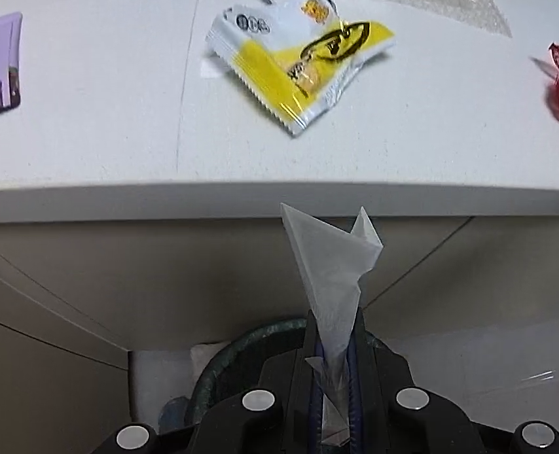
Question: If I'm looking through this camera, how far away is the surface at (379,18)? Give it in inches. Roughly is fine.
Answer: 10 in

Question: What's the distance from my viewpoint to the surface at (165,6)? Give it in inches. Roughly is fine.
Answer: 9 in

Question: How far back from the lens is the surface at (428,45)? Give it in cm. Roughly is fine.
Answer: 24 cm

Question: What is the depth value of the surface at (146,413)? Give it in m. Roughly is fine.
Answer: 0.81 m

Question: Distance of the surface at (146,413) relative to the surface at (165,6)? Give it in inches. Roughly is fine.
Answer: 33 in

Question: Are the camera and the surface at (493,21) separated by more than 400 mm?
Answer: no

